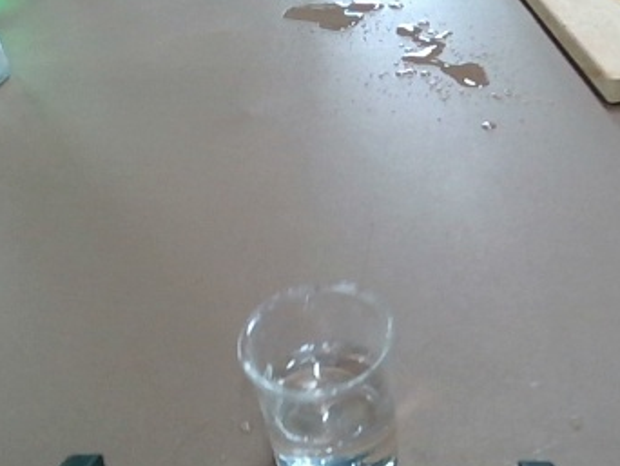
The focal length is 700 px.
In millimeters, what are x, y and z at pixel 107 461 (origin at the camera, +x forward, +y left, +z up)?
(267, 75, -85)

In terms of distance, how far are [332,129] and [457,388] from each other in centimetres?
21.9

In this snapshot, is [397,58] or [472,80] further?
[397,58]

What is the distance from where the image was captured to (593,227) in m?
0.331

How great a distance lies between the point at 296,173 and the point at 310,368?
172 millimetres

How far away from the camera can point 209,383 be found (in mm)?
290

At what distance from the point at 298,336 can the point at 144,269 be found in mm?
124

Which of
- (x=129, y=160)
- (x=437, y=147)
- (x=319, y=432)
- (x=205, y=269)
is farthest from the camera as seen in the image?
(x=129, y=160)

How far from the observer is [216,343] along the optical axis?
1.008 feet

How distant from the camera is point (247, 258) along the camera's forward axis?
35.2 centimetres

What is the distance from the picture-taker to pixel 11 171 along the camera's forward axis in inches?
17.90

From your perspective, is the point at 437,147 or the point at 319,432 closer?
the point at 319,432

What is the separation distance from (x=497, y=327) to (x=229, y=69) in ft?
1.071

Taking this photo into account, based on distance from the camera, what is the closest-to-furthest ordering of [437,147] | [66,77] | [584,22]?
[437,147]
[584,22]
[66,77]

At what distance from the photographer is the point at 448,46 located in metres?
0.522

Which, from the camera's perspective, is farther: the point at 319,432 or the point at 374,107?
the point at 374,107

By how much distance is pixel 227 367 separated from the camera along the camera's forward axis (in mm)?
296

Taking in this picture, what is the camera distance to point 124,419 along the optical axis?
0.925 ft

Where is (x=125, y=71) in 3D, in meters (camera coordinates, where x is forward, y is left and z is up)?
(0.562, 0.144, 0.127)

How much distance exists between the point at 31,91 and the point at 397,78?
0.282 m

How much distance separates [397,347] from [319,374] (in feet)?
0.155

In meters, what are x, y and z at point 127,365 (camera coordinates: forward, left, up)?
(0.305, 0.077, -0.056)

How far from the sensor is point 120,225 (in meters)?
0.389
